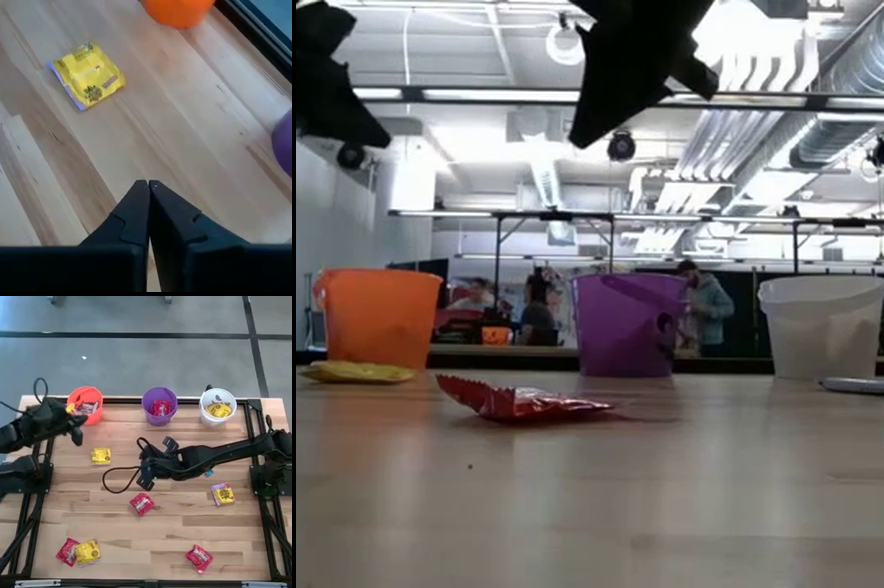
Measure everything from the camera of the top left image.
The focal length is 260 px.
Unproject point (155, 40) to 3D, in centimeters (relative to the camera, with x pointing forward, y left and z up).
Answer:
(39.6, -1.3, 15.8)

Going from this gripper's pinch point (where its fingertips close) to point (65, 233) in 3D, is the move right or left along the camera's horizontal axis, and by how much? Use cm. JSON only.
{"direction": "left", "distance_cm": 8.5}

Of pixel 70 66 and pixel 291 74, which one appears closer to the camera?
pixel 70 66

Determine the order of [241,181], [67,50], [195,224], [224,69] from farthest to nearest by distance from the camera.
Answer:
1. [224,69]
2. [67,50]
3. [241,181]
4. [195,224]

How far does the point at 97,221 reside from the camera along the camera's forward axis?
27.6cm

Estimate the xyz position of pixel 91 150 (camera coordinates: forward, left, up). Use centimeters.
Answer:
(30.7, 6.5, -0.5)

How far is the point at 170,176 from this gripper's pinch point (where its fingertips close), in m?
0.206

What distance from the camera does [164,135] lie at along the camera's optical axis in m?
0.334

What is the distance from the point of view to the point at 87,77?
336mm

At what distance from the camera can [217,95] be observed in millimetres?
375

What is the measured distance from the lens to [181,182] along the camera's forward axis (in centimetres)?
31.3

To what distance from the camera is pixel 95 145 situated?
1.017 feet

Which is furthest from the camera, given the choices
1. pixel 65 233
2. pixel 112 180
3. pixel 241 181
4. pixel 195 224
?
pixel 241 181

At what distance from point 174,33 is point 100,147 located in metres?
0.222

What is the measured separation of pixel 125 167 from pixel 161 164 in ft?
0.146

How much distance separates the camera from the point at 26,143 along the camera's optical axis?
29.4 centimetres

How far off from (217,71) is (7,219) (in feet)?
1.101

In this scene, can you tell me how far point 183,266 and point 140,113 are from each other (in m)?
0.286

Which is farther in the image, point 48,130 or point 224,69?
point 224,69

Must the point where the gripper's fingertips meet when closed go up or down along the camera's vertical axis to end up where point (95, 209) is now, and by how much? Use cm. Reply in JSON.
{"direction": "down", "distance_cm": 4.9}

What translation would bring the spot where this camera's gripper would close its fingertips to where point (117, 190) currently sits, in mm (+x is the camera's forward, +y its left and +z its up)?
(184, 35, -31)

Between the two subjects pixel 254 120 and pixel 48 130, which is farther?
pixel 254 120

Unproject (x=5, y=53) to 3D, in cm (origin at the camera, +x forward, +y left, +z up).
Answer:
(33.7, 18.8, 12.4)

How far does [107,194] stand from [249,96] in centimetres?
24.5

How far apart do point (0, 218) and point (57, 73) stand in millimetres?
184

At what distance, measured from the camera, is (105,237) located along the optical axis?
0.060m

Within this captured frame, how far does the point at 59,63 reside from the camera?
13.13 inches
